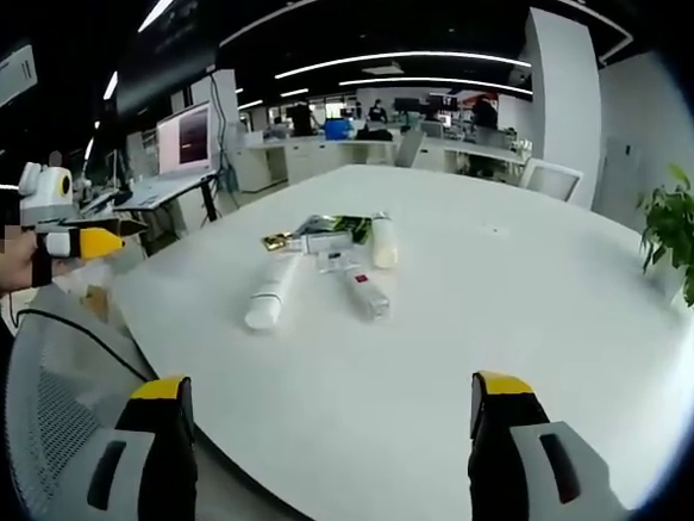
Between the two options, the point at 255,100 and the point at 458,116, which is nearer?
the point at 458,116

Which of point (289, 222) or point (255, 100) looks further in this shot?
point (255, 100)

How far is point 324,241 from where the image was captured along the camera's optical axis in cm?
45.0

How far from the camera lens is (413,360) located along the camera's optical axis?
0.249 m

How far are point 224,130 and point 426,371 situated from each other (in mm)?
4584

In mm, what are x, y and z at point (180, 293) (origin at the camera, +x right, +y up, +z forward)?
(-290, -57, 368)

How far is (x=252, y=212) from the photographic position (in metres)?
0.687

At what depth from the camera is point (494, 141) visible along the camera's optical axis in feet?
9.126

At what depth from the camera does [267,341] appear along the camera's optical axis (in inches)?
11.05

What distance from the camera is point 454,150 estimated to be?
2153 mm

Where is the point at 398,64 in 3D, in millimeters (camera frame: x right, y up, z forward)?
(1332, 4760, 4697)

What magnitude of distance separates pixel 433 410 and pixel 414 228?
398 millimetres

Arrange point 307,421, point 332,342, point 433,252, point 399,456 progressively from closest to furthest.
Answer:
point 399,456 → point 307,421 → point 332,342 → point 433,252

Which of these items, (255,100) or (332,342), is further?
(255,100)

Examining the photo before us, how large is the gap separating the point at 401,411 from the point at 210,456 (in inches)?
7.30

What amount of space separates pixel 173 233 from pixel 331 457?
8.025 ft

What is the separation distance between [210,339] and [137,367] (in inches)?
4.73

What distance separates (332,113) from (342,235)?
5.965 m

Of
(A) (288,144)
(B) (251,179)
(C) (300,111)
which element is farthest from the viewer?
(C) (300,111)

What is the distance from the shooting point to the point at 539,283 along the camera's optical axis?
339 mm

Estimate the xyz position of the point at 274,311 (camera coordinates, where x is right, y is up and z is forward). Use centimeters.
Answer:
(-8.9, -6.3, 29.7)

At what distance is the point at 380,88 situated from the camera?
524.0 centimetres

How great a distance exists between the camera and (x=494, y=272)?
37.6 centimetres
